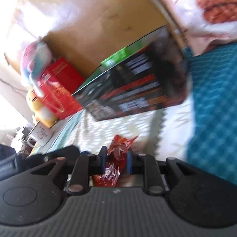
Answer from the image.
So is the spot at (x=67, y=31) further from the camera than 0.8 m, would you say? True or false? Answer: false
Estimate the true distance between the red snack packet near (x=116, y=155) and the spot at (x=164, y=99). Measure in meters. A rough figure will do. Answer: ~0.08 m
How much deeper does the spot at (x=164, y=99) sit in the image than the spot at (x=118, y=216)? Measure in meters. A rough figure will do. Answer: ~0.11 m
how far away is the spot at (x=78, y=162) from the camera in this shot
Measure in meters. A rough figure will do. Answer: ~0.08 m
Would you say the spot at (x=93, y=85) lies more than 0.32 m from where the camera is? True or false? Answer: false
